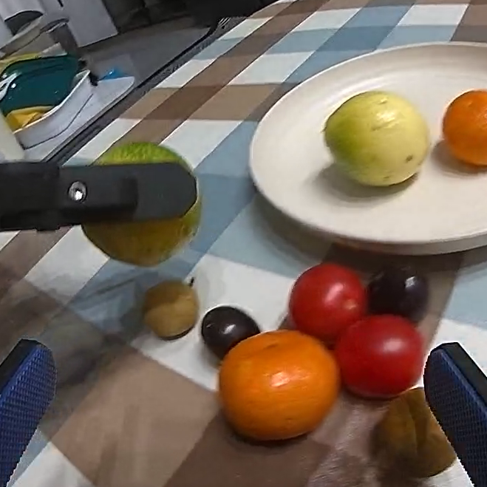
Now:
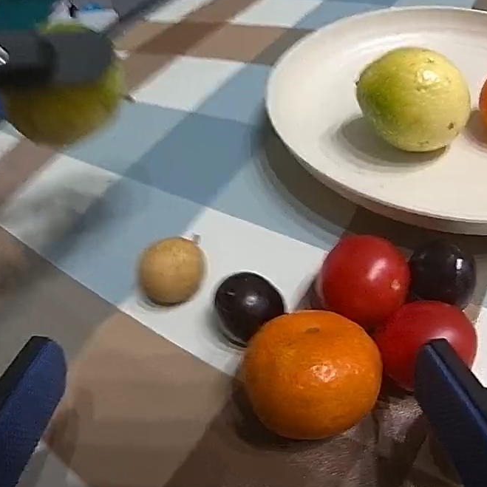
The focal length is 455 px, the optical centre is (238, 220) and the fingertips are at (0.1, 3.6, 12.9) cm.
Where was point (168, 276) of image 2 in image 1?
[167, 313]
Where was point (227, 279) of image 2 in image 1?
[208, 312]
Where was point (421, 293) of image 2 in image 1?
[376, 309]
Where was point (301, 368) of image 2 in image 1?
[256, 375]
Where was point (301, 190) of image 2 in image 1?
[285, 231]
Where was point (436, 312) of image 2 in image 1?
[386, 325]
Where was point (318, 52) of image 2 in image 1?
[299, 105]
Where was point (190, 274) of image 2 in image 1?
[185, 311]
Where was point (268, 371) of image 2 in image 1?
[231, 380]
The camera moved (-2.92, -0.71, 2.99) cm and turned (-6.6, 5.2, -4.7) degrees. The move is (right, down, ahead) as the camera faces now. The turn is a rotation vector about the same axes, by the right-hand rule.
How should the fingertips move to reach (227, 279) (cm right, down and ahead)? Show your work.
Match in image 1: (208, 312)
Lens distortion: small
Corrected for the turn = (208, 312) rotated by (6.6, -5.2, 4.7) degrees = (162, 255)
Disparity in x = 162 - 227 = -65 px
Pixels from centre = 162 - 238 = -76 px
Depth = (focal length * move right - pixels from centre * move ahead) / disparity = (455 * (-2.92) - (-76) * 2.99) / (-65) = (-1328.6 - (-227.24)) / (-65) = -1101.36 / (-65) = 16.9 cm
Right of the camera = (x - centre x) * depth / focal length = (227 - 238) * 16.9 / 455 = -0.4 cm
Down from the camera = (y - centre y) * depth / focal length = (279 - 220) * 16.9 / 455 = 2.2 cm
Offset = (right, down, depth) - fingertips = (-0.4, 2.2, 16.9) - (0.1, 3.6, 12.9) = (-0.5, -1.4, 4.0) cm
If I closed now, would that point be between the fingertips? no
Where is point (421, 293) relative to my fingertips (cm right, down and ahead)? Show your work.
Match in image 1: (376, 309)
Lens distortion: large, but it mostly cancels out here
Corrected for the turn = (376, 309) rotated by (6.6, -5.2, 4.7) degrees = (325, 263)
Disparity in x = 325 - 421 = -96 px
Pixels from centre = 325 - 238 = 87 px
Depth = (focal length * move right - pixels from centre * move ahead) / disparity = (455 * (-2.92) - 87 * 2.99) / (-96) = (-1328.6 - 260.13) / (-96) = -1588.73 / (-96) = 16.5 cm
Right of the camera: about 7.1 cm
Down from the camera: about 2.8 cm
Offset = (right, down, depth) - fingertips = (7.1, 2.8, 16.5) - (0.1, 3.6, 12.9) = (7.0, -0.8, 3.6) cm
If I closed now, would that point be between the fingertips? no
